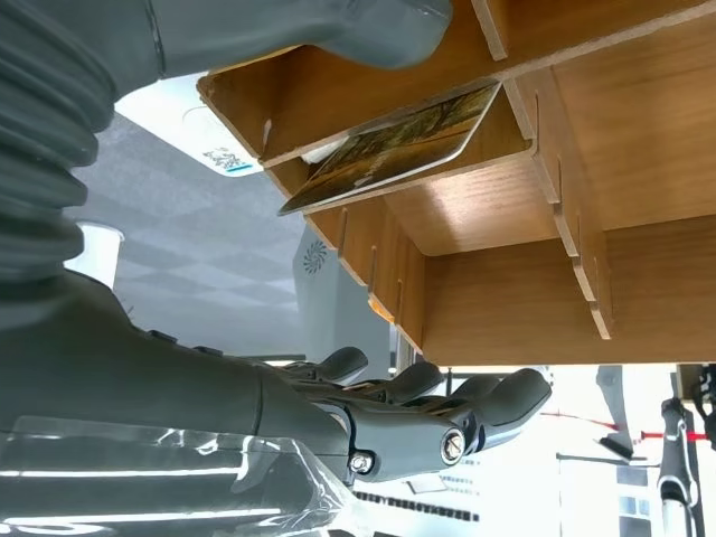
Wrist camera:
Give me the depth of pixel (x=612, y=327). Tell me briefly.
Pixel (x=612, y=327) sits about 7.8 inches away.

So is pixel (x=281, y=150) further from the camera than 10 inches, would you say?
no

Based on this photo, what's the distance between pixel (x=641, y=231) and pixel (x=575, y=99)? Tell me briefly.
3.0 inches or so.

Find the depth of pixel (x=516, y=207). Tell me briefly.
Roughly 8.9 inches from the viewpoint.

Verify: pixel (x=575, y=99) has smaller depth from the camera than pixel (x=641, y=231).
yes

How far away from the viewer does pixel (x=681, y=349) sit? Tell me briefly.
Estimated at 7.2 inches.

